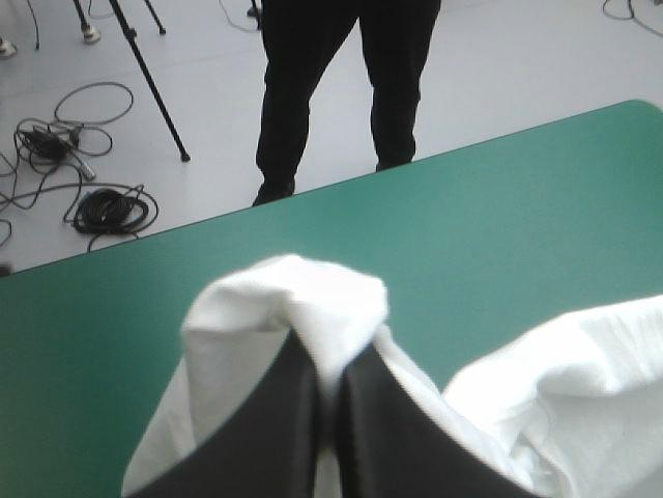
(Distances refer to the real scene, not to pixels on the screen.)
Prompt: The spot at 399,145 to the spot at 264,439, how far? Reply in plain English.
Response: The distance is about 1.48 m.

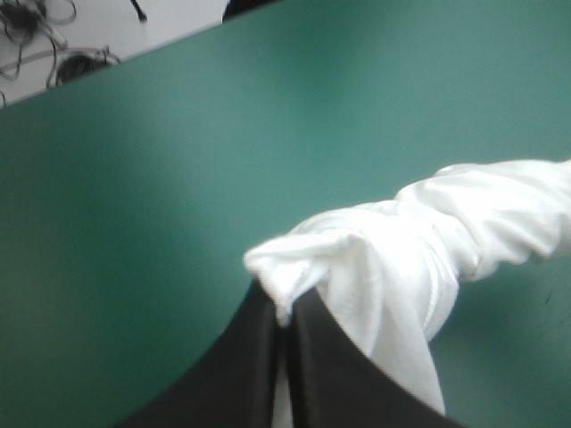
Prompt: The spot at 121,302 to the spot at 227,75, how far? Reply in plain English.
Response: The distance is about 0.32 m.

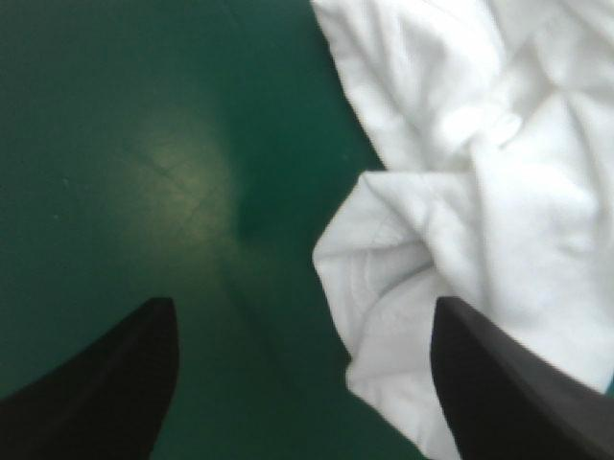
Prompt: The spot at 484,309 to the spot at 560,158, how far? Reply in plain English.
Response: The distance is about 0.04 m.

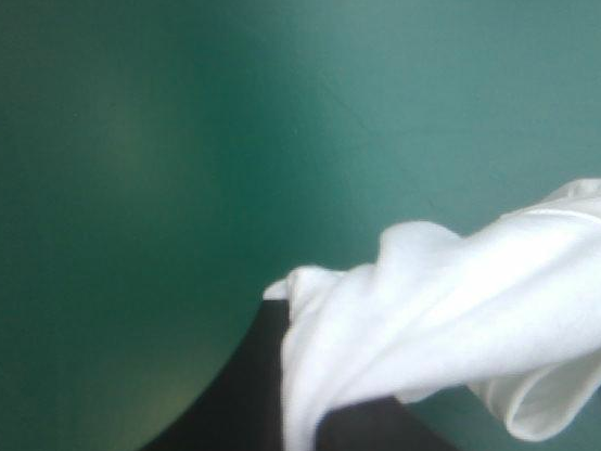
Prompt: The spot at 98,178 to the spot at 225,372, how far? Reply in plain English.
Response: The distance is about 0.33 m.

